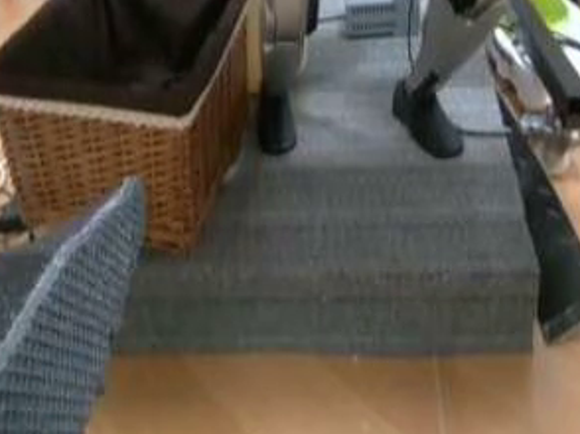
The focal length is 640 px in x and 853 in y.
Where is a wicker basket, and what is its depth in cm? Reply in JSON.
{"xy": [70, 150], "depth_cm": 95.5}
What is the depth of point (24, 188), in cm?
99.2
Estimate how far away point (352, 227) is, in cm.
103.5
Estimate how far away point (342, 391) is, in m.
0.945
